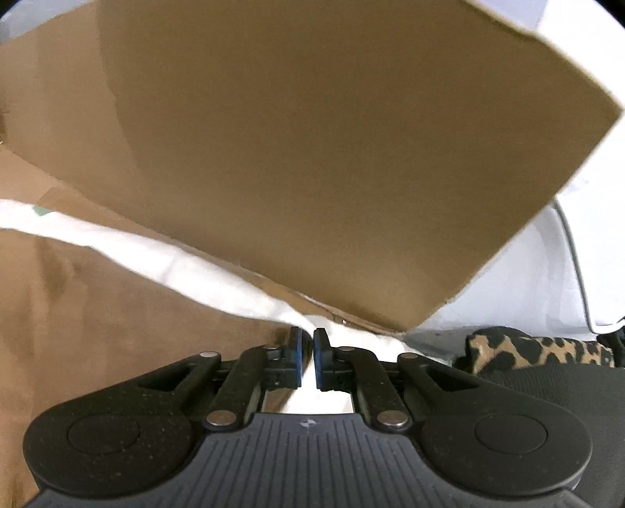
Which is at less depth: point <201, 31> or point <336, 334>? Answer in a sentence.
Point <201, 31> sits closer.
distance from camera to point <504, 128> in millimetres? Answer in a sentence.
I'd estimate 66 mm.
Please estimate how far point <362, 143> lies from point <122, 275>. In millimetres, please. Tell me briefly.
Roughly 168 mm.
